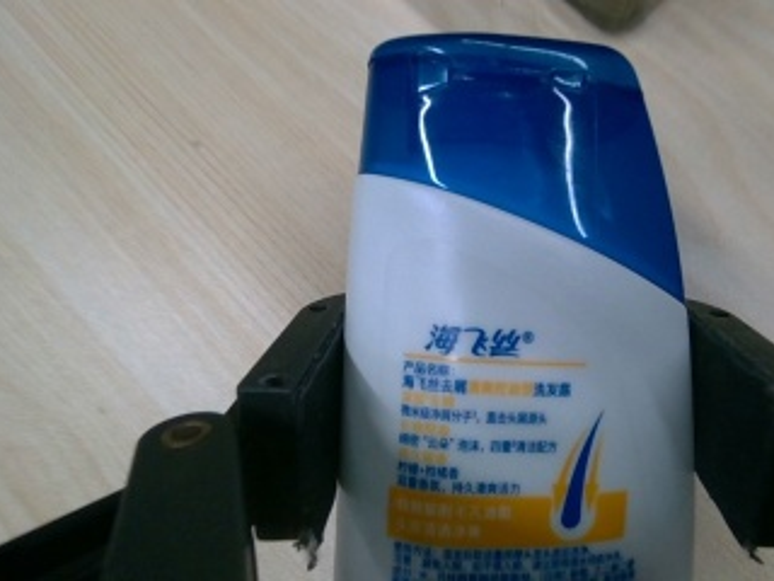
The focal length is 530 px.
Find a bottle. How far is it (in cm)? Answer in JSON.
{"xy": [518, 412], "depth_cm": 7.2}
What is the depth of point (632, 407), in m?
0.075
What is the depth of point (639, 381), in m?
0.076
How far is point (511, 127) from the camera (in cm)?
7.9
